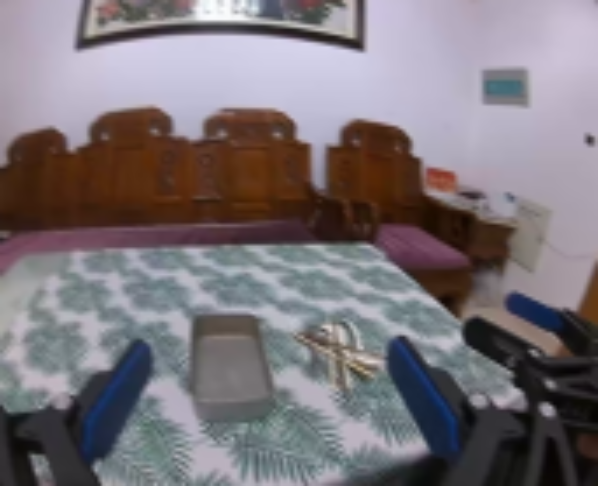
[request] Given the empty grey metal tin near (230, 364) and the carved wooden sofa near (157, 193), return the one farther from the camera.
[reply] the carved wooden sofa
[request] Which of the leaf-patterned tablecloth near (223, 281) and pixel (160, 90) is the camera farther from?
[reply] pixel (160, 90)
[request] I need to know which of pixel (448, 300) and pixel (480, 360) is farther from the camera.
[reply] pixel (448, 300)
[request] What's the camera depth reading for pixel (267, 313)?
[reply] 62.7 cm
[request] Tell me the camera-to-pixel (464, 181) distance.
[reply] 202.8 cm
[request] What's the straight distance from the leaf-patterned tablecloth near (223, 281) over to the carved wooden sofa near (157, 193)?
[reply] 99.6 cm
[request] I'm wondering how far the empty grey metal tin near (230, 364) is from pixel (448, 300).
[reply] 139.8 cm
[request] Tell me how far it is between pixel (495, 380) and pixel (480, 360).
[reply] 6.6 cm
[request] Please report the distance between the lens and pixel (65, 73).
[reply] 111.3 cm
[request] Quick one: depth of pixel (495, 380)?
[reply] 44.8 cm
